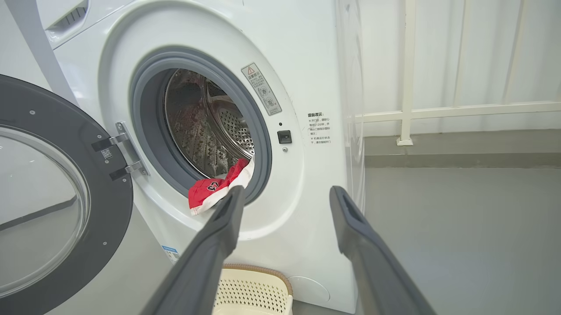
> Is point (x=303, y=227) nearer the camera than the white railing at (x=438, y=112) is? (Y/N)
Y.
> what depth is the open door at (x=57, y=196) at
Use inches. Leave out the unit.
14.8
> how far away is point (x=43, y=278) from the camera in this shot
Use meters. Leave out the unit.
0.363
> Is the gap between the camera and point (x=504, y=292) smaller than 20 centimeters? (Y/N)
N.
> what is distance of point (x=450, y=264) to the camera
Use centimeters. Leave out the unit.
54.5
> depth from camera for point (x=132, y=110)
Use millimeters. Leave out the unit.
433
